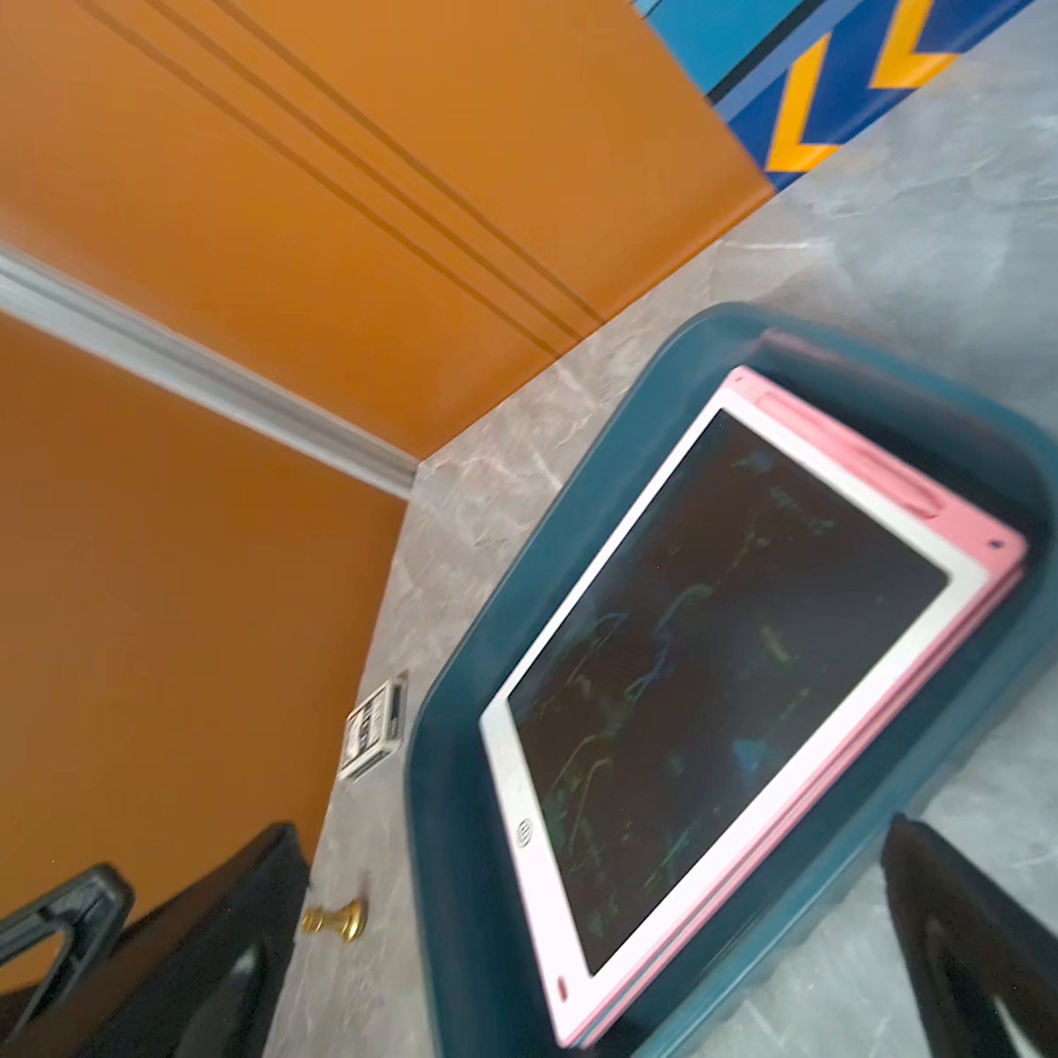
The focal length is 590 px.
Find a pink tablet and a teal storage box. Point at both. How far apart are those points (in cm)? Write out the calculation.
Pink tablet: at (793, 575), depth ≈ 27.6 cm
Teal storage box: at (494, 953), depth ≈ 32.7 cm
Gap across the image ≈ 24.8 cm
Depth gap = 32.7 - 27.6 = 5.1 cm
Total distance = √(gap across the image² + depth gap²) = √(24.8² + 5.1²) = 25.3 cm
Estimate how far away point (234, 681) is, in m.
0.673
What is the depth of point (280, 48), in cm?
43.3
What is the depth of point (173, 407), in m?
0.706
